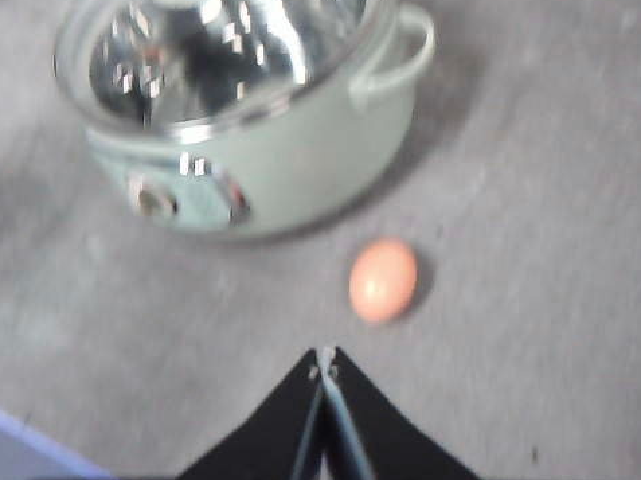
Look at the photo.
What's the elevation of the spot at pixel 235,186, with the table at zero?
Measured up from the table, the spot at pixel 235,186 is at 8.8 centimeters.
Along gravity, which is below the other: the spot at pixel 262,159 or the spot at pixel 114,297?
Of the spot at pixel 262,159 and the spot at pixel 114,297, the spot at pixel 114,297 is lower.
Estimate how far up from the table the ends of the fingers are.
The tool tip's height over the table is 25.4 centimeters.
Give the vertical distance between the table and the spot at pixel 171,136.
Relative to the table, the height of the spot at pixel 171,136 is 13.3 centimeters.
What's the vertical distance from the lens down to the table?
The lens's height over the table is 37.8 centimeters.
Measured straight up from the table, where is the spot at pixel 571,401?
Measured up from the table, the spot at pixel 571,401 is at 0.0 centimeters.
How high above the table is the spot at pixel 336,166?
Measured up from the table, the spot at pixel 336,166 is at 6.6 centimeters.
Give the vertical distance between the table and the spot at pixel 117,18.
Relative to the table, the height of the spot at pixel 117,18 is 11.3 centimeters.
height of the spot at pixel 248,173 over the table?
Measured up from the table, the spot at pixel 248,173 is at 9.6 centimeters.
